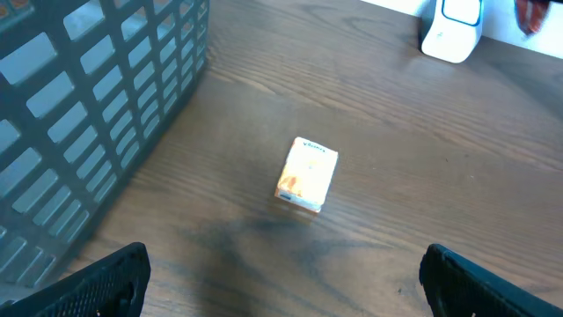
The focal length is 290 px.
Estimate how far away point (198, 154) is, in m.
0.324
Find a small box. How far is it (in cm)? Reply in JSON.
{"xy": [303, 183], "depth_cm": 30.4}
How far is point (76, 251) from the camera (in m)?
0.247
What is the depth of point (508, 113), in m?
0.473
